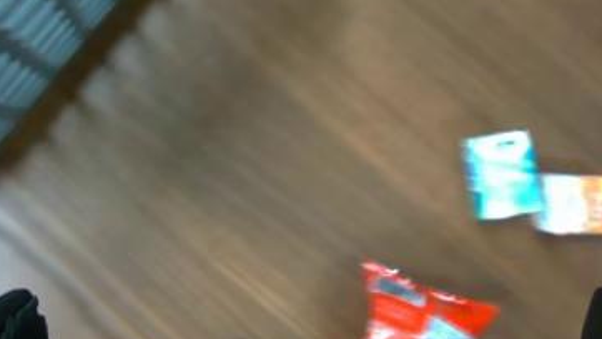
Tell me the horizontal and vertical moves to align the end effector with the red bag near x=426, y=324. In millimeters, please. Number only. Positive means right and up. 89, -260
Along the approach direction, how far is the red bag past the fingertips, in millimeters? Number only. 248
